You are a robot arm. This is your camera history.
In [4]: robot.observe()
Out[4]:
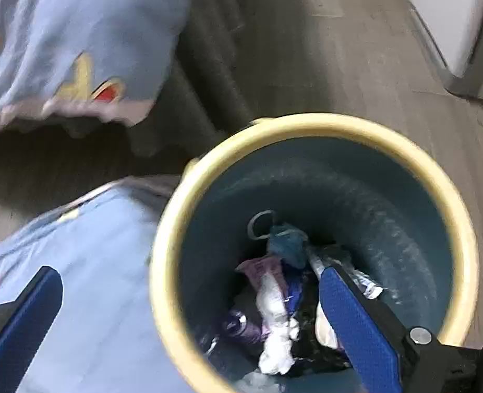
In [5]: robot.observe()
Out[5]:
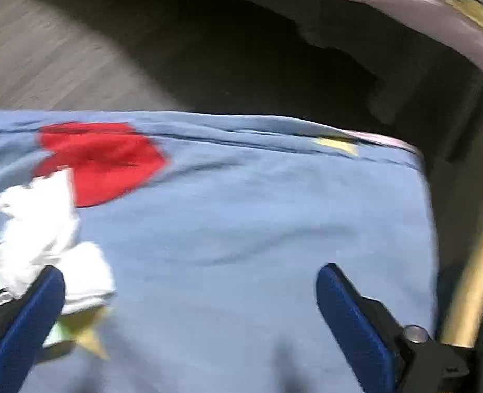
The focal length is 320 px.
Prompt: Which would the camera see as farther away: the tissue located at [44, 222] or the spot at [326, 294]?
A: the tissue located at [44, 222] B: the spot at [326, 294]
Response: A

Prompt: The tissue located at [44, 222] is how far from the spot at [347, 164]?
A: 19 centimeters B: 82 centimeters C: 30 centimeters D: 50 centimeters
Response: A

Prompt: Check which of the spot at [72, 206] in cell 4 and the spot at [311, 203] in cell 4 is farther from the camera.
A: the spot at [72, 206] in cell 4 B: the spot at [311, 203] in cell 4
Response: B

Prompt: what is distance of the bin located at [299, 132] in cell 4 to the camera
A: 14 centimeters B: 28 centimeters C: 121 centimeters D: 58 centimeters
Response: B

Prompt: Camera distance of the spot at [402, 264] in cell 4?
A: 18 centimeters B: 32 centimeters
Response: B

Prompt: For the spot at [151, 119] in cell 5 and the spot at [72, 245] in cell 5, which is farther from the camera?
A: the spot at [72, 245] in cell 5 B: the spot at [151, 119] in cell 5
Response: B

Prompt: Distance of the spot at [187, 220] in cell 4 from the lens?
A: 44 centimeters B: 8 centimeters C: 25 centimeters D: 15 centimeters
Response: C

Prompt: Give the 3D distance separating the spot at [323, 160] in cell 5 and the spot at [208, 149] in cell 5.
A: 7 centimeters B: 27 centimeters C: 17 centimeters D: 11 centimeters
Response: A

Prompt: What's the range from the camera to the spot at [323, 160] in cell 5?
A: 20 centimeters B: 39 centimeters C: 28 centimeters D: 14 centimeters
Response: A

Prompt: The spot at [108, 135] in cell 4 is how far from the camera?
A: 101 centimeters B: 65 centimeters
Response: B

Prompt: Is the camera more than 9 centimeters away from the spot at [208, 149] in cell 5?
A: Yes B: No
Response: A

